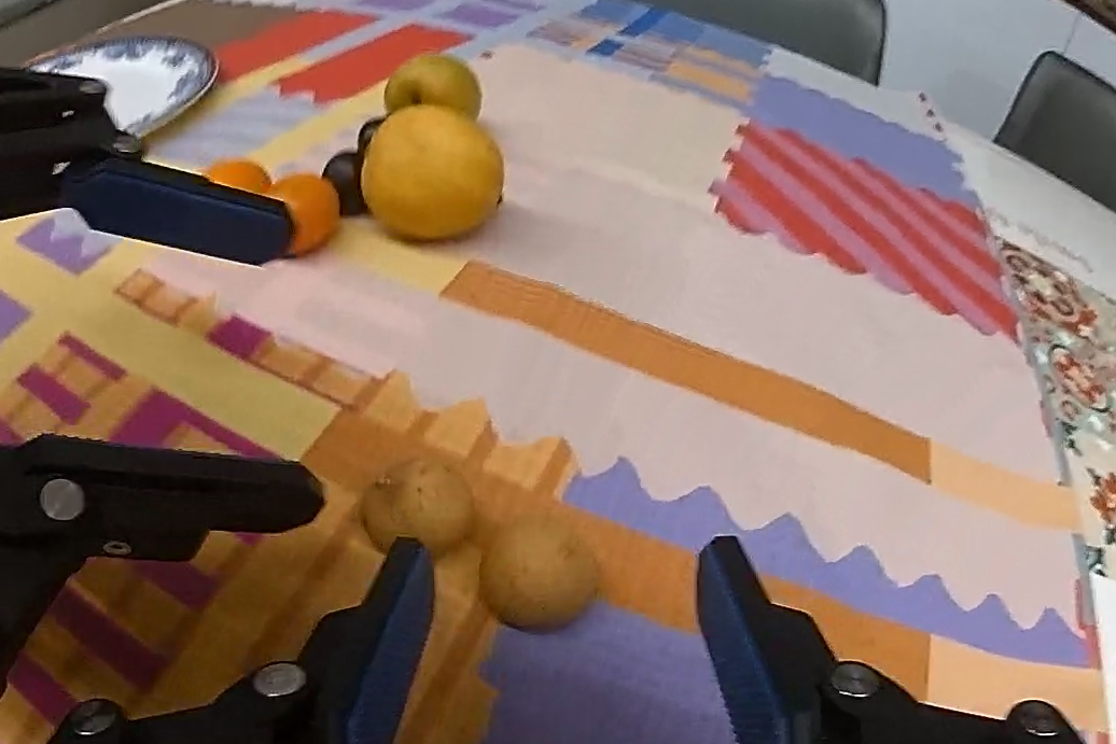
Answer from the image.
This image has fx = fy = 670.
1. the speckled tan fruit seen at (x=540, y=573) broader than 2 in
no
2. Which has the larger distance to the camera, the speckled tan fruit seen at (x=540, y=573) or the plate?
the plate
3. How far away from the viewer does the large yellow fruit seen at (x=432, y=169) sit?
8.9 in
